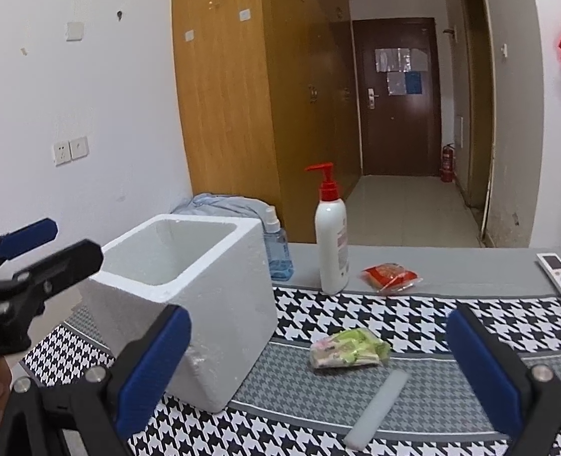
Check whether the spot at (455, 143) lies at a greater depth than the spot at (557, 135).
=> yes
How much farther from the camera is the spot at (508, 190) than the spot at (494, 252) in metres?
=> The gap is 0.90 metres.
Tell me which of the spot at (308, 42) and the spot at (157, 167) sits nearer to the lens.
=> The spot at (157, 167), by the look of it.
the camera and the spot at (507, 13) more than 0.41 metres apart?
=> yes
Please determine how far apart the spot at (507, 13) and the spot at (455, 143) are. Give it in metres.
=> Around 2.24 metres.
